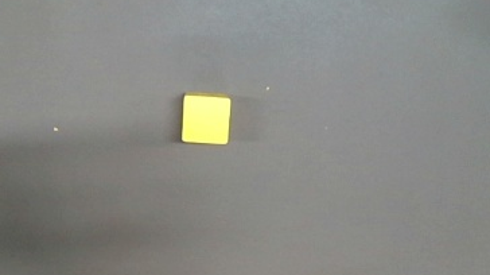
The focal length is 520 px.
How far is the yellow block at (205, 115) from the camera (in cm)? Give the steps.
Physical span ≈ 5.1 cm
Edges: (204, 143), (207, 95)
Span in the image = √((207 − 204)² + (143 − 95)²) = 48 px
Depth = focal length × physical span / span in the image = 520 × 5.1 / 48 = 55.2 cm
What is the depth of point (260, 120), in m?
0.606
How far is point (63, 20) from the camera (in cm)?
57.3
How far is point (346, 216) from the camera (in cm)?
64.0
